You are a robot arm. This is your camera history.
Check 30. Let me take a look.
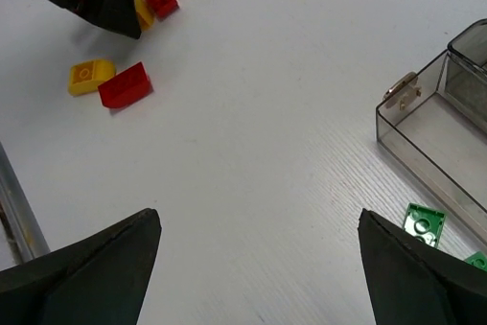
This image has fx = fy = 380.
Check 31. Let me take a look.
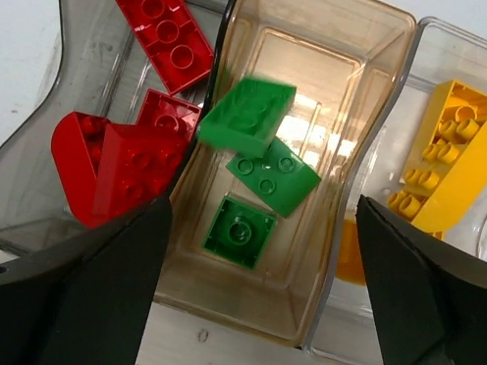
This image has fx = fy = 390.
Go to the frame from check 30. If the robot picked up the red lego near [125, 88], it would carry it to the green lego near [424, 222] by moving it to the right in the frame.
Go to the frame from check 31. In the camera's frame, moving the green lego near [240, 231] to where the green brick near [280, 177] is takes 2.2 cm to the right, 2.9 cm up and 0.0 cm forward.
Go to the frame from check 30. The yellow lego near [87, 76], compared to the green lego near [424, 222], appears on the left side in the image.
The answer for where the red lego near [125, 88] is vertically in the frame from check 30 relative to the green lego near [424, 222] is up.
